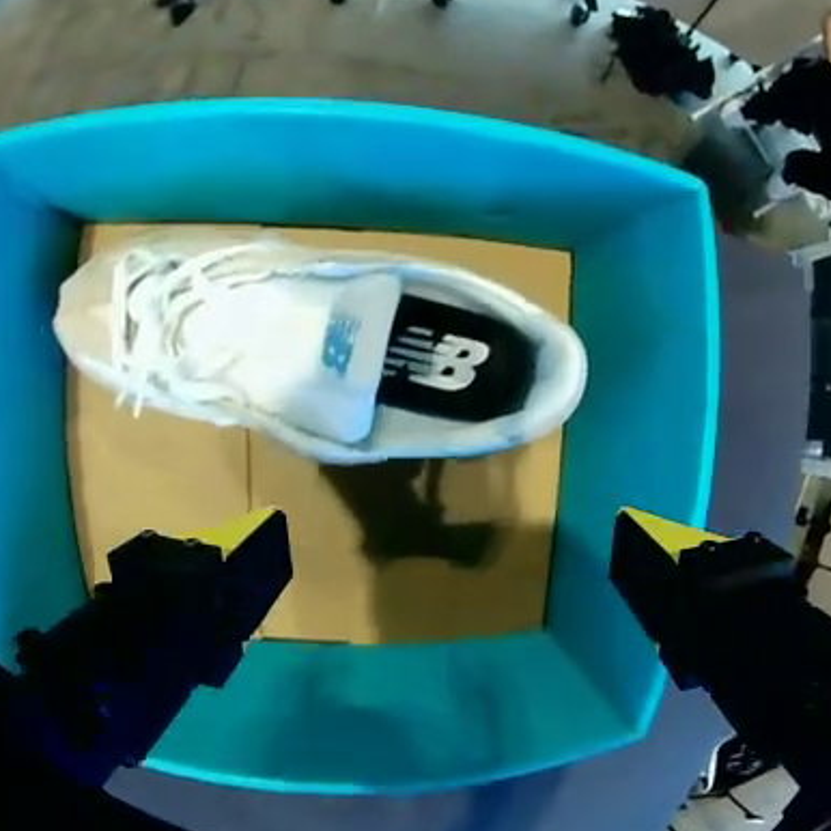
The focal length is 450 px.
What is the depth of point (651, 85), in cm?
124.0
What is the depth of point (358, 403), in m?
0.16
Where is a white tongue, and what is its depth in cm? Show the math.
Pixel: (315, 371)
Edge pixels: (294, 425), (326, 280)
Size in pixels = √((326 − 294)² + (425 − 280)²) = 148 px
True size ≈ 5.7 cm
Distance from the camera = focal length × true size ÷ size in pixels = 450 × 5.7 ÷ 148 = 17.3 cm
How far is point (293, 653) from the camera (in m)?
0.24
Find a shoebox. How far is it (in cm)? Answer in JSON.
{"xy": [382, 713], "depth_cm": 19.5}
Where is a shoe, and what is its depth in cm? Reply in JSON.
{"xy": [362, 358], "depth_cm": 15.8}
